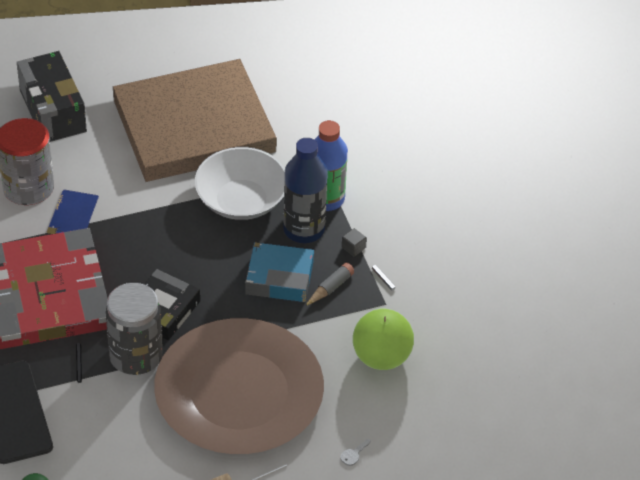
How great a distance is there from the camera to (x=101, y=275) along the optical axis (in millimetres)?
2733

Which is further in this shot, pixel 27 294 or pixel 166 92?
pixel 166 92

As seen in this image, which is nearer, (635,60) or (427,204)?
(427,204)

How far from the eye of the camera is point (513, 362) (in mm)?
2687

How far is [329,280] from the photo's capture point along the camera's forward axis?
2747 mm

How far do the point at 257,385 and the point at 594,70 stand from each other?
0.800 meters

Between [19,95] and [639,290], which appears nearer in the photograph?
[639,290]

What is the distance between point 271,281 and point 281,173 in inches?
7.78

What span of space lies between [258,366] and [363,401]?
0.149m

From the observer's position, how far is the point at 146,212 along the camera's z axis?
2846 millimetres

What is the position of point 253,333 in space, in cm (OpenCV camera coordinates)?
(-9.0, 12.6, 269.1)

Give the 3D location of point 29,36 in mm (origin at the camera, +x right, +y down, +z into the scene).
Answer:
(-449, -314, 3081)

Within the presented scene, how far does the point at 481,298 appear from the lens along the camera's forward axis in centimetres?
275.9

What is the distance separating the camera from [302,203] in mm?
2754

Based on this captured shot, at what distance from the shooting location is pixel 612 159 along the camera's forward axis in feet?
9.653

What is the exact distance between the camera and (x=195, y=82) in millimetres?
2979

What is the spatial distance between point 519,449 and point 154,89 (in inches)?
31.54
